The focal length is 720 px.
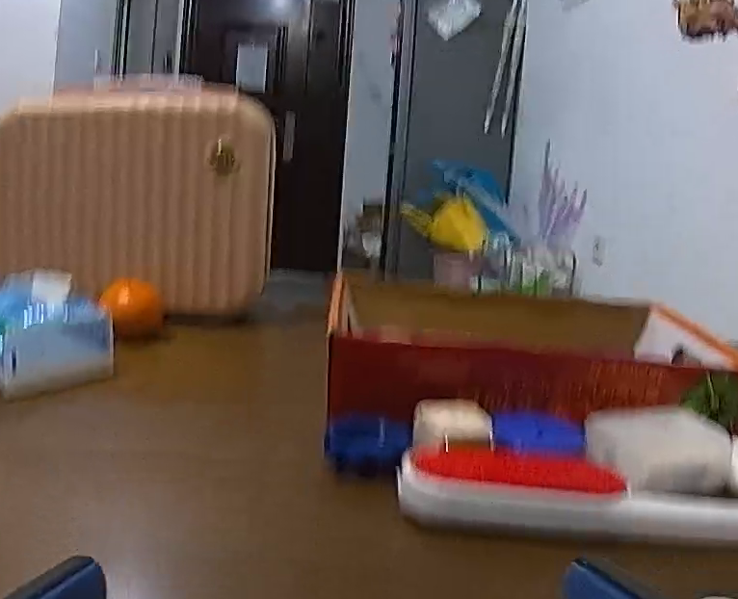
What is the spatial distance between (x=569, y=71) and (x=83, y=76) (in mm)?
2132

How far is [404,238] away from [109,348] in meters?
2.896

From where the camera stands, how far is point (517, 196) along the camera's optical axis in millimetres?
3197

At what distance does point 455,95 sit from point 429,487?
3.105 m

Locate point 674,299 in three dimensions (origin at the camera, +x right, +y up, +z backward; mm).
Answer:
(743, 15, -1643)

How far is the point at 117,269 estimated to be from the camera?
2.376 feet

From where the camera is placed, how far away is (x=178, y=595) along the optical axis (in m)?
0.292

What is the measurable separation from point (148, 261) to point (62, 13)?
99.14 inches

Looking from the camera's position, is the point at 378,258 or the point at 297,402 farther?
the point at 378,258

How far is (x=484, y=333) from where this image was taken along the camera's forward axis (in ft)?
2.361

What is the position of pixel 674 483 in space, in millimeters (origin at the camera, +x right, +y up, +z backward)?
(192, -110, -410)

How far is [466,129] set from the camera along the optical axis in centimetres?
330.0

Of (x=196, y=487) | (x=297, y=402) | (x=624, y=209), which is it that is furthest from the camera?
(x=624, y=209)

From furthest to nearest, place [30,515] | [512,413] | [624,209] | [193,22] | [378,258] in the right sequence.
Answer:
[193,22]
[378,258]
[624,209]
[512,413]
[30,515]

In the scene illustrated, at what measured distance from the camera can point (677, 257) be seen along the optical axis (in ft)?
5.395

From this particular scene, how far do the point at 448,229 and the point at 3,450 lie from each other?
2667 millimetres

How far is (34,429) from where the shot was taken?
1.469 feet

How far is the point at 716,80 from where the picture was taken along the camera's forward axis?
1461 mm

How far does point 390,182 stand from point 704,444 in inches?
120.47

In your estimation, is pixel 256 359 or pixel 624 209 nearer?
pixel 256 359

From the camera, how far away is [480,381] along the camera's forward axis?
496 millimetres

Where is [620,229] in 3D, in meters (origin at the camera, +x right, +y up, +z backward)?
(0.737, 0.216, -2.023)

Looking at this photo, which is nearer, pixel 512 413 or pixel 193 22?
pixel 512 413
